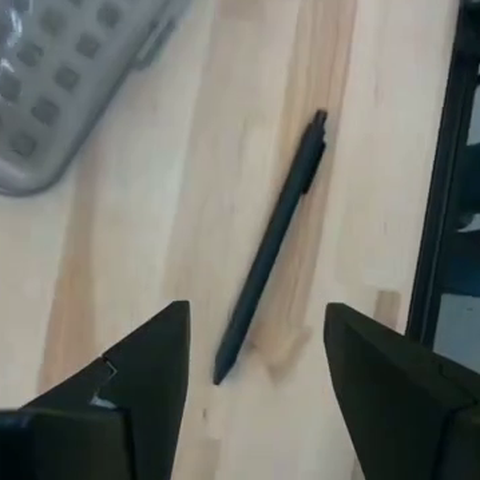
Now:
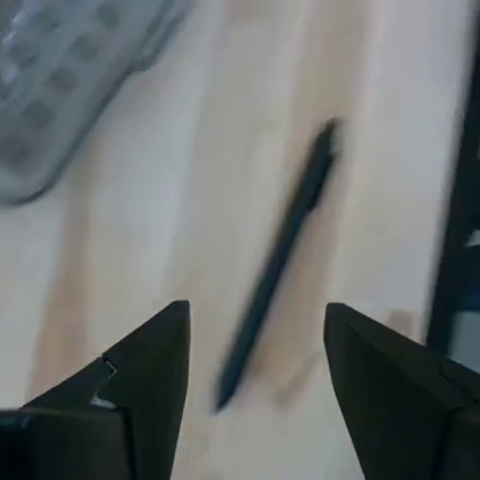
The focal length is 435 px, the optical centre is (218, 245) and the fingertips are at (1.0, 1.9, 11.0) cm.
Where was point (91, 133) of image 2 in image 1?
[96, 127]
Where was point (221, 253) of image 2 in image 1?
[218, 239]
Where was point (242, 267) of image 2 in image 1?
[238, 252]
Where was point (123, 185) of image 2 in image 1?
[126, 175]
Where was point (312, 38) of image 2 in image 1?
[299, 35]
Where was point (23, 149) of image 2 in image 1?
[32, 143]
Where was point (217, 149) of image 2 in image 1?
[212, 140]
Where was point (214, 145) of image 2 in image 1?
[210, 136]
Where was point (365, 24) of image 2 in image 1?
[350, 22]
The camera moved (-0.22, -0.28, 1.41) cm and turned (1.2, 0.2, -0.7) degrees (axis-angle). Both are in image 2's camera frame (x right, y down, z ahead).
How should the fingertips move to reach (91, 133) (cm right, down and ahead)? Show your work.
In image 1: (96, 127)
Lens distortion: small
With the camera's turn undone = (96, 127) rotated by (-1.2, -0.2, 0.7) degrees = (96, 135)
Shift in x = 96 - 91 = 5 px, too small to triangulate
Estimated depth ~ 18.2 cm
Right of the camera = (x - centre x) * depth / focal length = (91 - 218) * 18.2 / 435 = -5.3 cm
Down from the camera = (y - centre y) * depth / focal length = (133 - 245) * 18.2 / 435 = -4.7 cm
From the fingertips = (right, down, depth) - fingertips = (-5.3, -4.7, 18.2) - (1.0, 1.9, 11.0) = (-6.3, -6.6, 7.2) cm
Between the fingers? no
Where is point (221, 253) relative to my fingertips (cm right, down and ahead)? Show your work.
In image 1: (218, 239)
Lens distortion: small
With the camera's turn undone = (218, 239) rotated by (-1.2, -0.2, 0.7) degrees = (216, 248)
Shift in x = 216 - 221 = -5 px, too small to triangulate
Estimated depth ~ 19.9 cm
Right of the camera = (x - centre x) * depth / focal length = (221 - 218) * 19.9 / 435 = 0.1 cm
Down from the camera = (y - centre y) * depth / focal length = (253 - 245) * 19.9 / 435 = 0.4 cm
From the fingertips = (right, down, depth) - fingertips = (0.1, 0.4, 19.9) - (1.0, 1.9, 11.0) = (-0.9, -1.5, 8.9) cm
Between the fingers? no
